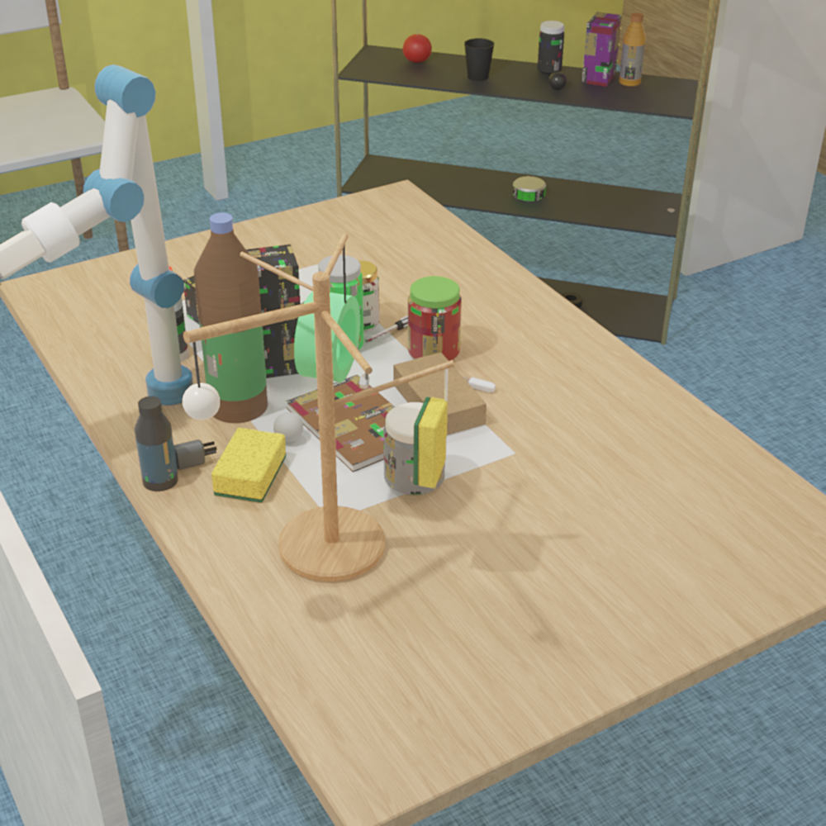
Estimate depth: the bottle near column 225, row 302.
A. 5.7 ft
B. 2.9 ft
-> A.
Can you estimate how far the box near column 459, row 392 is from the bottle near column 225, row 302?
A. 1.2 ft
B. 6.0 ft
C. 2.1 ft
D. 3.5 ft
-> A.
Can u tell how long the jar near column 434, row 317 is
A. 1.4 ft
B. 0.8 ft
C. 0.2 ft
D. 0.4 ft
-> D.
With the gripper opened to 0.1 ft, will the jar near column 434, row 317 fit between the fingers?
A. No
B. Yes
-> A.
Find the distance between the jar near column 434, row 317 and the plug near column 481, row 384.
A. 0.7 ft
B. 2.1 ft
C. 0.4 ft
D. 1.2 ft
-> C.
